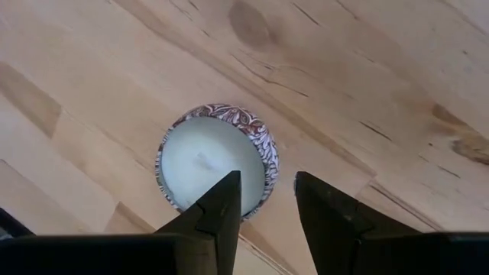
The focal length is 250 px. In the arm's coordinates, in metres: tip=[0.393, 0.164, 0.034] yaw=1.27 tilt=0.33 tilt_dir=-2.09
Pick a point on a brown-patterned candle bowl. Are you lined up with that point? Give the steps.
Brown-patterned candle bowl: at (218, 160)
Going straight down, the gripper lands at: (280, 168)
Error right in the picture ≈ -0.030 m
Error up in the picture ≈ 0.004 m
Picture right, in the arm's axes = (cos(yaw), sin(yaw)) = (cos(1.27), sin(1.27)) = (0.296, 0.955)
Picture up, in the arm's axes = (-sin(yaw), cos(yaw)) = (-0.955, 0.296)
Move = error right · picture right + error up · picture up = -0.030 · (0.296, 0.955) + 0.004 · (-0.955, 0.296) = (-0.013, -0.027) m
New position = tip + move = (0.393, 0.164) + (-0.013, -0.027) = (0.380, 0.137) m
Length of the move = √((-0.013)² + (-0.027)²) = 0.030 m
Lined up (within 0.02 m)? 0.030 ≥ 0.02, so no
